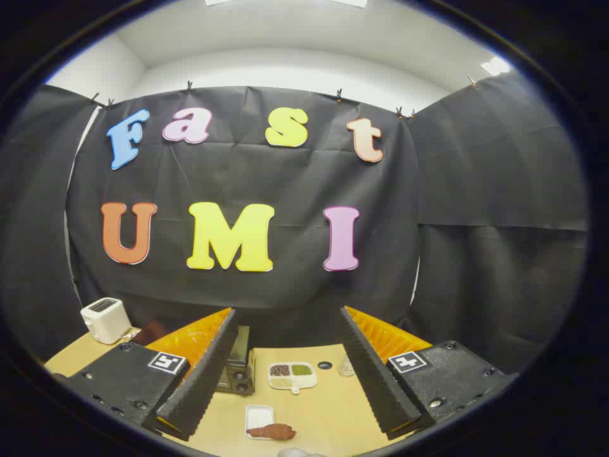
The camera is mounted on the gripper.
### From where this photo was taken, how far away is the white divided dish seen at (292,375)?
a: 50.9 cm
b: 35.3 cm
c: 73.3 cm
a: 50.9 cm

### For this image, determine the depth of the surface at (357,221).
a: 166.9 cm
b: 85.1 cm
b: 85.1 cm

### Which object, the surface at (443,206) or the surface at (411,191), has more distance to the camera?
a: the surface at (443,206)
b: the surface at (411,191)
b: the surface at (411,191)

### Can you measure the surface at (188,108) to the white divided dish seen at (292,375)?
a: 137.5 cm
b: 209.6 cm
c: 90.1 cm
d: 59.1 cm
a: 137.5 cm

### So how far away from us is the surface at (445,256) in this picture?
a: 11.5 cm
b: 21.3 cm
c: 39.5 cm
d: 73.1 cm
d: 73.1 cm

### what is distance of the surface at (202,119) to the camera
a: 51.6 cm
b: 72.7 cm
b: 72.7 cm

